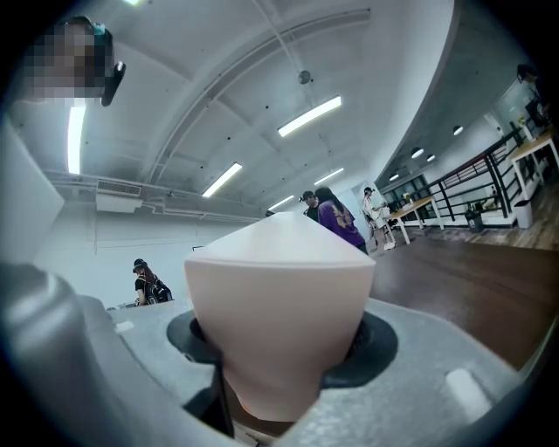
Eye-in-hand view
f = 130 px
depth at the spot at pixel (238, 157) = 3227mm.
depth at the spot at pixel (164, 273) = 2414mm.
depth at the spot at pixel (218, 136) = 2378mm.
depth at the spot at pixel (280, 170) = 4516mm.
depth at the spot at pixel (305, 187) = 5951mm.
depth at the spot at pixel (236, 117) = 2050mm.
